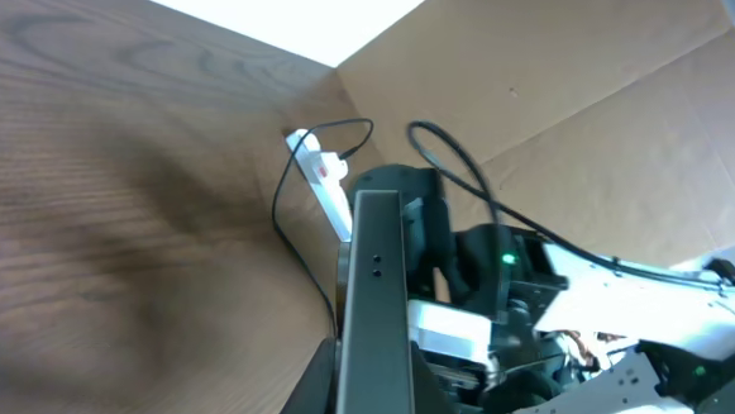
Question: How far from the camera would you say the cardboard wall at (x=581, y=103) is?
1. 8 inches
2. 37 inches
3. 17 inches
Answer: 2

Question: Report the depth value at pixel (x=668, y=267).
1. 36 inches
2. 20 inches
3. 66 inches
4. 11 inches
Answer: 1

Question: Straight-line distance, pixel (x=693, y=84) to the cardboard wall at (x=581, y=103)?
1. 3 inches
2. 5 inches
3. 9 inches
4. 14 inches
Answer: 3

